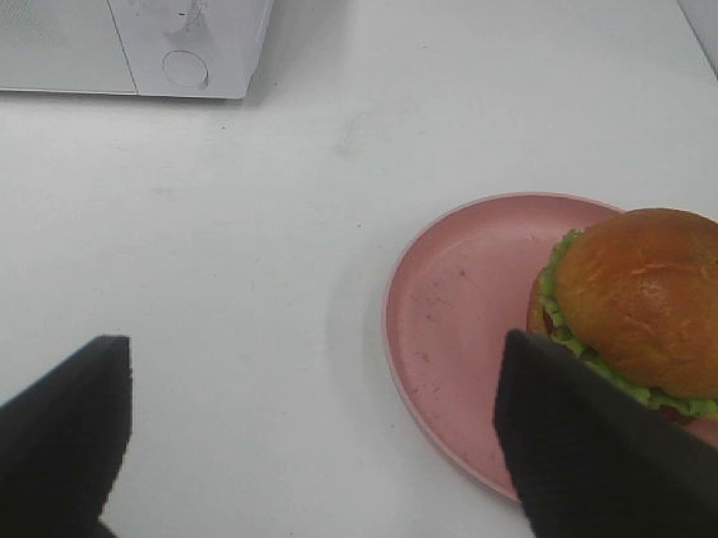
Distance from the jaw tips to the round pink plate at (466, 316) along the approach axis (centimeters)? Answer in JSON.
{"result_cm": 24.6}
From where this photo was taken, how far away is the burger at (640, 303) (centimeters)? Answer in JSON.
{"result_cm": 29.7}
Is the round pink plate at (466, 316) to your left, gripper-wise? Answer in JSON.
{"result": false}
